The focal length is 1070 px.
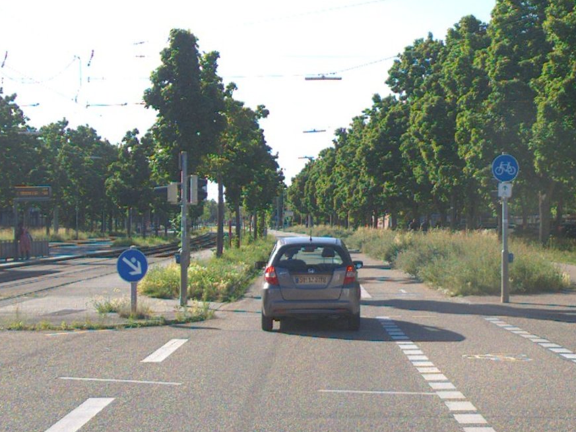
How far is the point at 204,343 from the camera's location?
15.6m

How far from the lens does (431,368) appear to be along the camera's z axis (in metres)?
12.7

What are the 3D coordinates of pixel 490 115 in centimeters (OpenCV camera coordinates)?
(945, -450, 4932)

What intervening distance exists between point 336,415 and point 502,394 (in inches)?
79.1

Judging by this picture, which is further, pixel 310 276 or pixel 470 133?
pixel 470 133

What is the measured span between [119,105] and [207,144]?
916 cm

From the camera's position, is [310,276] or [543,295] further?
[543,295]

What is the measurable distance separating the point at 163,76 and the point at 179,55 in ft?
2.73

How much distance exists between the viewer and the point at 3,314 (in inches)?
821

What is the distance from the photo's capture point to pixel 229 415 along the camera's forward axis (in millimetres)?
9414

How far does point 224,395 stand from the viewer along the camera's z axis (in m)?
10.5

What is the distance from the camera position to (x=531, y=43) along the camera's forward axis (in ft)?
158

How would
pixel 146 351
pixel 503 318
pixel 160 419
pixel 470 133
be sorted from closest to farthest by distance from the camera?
pixel 160 419
pixel 146 351
pixel 503 318
pixel 470 133

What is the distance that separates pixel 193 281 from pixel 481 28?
39346 millimetres

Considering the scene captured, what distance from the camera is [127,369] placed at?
12.6m

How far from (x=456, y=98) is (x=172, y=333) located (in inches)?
1721

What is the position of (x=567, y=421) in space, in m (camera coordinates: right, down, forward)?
(2.38, 1.68, 8.93)

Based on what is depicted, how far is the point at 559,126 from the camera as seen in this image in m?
37.9

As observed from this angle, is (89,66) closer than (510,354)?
No

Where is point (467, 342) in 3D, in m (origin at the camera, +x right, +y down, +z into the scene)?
(2.64, 1.78, 15.53)

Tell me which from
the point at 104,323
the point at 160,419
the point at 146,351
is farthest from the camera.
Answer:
the point at 104,323

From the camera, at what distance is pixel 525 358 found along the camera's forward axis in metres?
13.5

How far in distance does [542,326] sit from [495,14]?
150 feet
